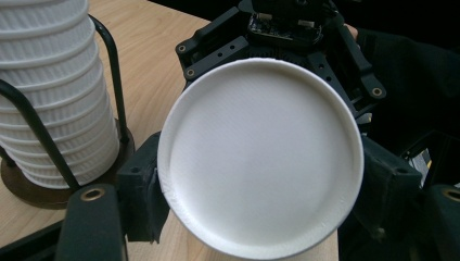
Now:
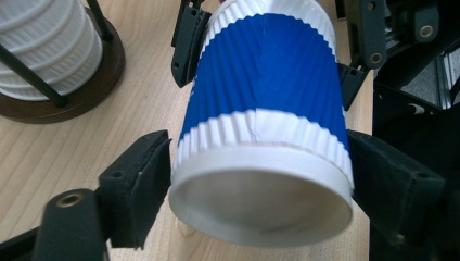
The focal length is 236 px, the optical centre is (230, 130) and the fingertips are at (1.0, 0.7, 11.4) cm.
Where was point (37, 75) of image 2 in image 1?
[64, 159]
